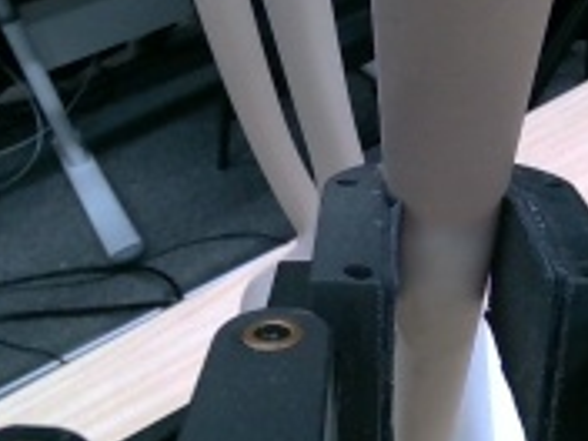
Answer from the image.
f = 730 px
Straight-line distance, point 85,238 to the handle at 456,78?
1.59 metres
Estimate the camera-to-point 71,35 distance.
1.64 metres
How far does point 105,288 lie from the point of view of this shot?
1.48 metres
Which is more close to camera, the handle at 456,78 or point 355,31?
The handle at 456,78
